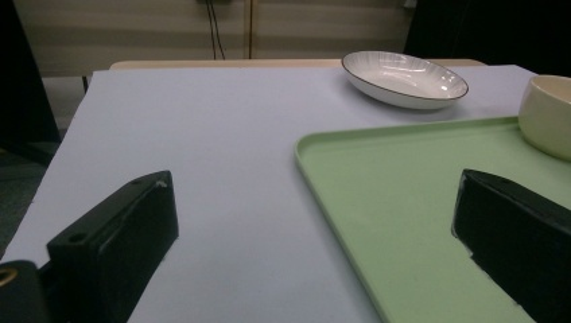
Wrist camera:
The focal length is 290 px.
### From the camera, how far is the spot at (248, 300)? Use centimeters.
Maybe 16.9 cm.

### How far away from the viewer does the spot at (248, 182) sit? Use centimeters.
About 24.8 cm from the camera.

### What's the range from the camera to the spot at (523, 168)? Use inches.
Somewhere near 12.0 in.

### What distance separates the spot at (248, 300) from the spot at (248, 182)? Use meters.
It comes to 0.102 m.

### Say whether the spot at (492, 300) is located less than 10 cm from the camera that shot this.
No

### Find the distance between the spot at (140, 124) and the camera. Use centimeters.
30.2 cm, roughly.

